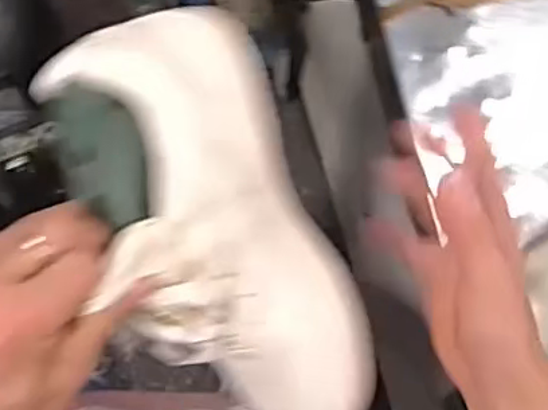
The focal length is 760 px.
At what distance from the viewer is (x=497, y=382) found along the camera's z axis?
0.430 m

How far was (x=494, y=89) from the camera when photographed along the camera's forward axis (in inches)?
27.65

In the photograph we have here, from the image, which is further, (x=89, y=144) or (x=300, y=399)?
(x=300, y=399)

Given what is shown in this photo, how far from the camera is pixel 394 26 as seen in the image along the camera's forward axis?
2.264ft

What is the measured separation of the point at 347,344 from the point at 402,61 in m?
0.331

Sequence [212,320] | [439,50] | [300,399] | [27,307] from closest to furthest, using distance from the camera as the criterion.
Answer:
[27,307] < [212,320] < [300,399] < [439,50]

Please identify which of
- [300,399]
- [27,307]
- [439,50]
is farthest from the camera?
[439,50]

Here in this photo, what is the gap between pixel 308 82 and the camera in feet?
4.463

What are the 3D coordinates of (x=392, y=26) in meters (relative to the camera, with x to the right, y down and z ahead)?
(0.098, -0.149, 0.690)

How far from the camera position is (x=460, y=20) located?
0.702m

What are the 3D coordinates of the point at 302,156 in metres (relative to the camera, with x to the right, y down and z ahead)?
(0.049, -0.086, 1.444)

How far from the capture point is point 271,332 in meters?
0.402

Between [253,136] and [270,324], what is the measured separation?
10.3cm

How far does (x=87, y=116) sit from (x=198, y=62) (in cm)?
6.9

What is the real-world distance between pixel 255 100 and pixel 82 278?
0.148 meters

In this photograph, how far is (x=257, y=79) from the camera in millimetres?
434

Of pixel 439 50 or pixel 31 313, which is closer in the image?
pixel 31 313

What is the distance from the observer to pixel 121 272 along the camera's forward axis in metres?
0.351

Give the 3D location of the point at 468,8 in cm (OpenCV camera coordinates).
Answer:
(16.2, -16.4, 70.1)

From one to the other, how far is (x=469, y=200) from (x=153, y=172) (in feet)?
0.528

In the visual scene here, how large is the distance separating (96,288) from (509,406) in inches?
9.46

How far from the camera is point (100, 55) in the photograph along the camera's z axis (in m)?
0.390

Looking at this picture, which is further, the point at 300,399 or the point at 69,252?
the point at 300,399
